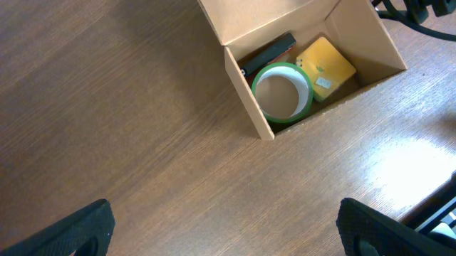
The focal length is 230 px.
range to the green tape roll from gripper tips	297 mm
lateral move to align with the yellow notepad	right by 156 mm
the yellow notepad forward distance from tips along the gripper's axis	292 mm
